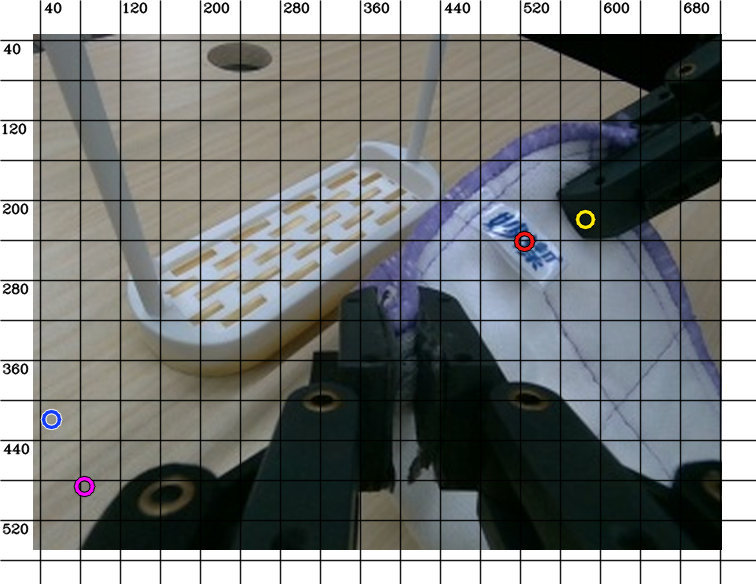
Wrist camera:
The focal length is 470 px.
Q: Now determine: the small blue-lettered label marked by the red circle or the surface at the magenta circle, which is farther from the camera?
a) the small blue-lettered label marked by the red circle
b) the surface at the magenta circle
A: b
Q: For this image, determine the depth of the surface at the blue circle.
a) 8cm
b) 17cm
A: b
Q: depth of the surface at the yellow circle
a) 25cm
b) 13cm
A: b
